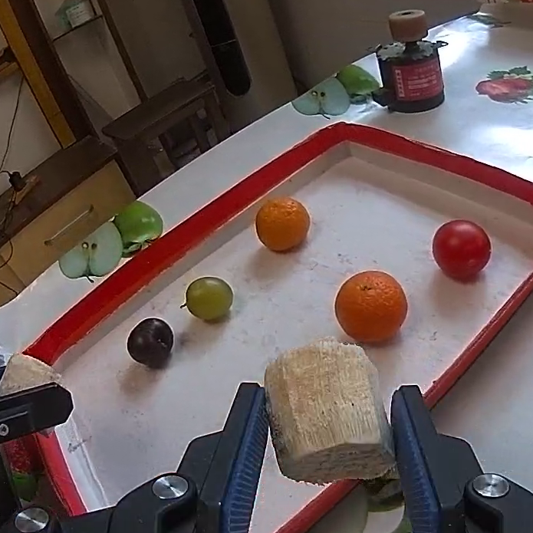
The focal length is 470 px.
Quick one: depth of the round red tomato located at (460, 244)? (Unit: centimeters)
Roughly 24.4 cm

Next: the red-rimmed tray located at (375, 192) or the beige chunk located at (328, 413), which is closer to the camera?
The beige chunk

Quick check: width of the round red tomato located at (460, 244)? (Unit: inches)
Roughly 1.3 in

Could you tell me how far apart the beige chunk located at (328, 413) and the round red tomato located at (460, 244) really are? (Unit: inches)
Roughly 6.4 in

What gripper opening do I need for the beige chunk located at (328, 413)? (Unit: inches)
Roughly 1.1 in

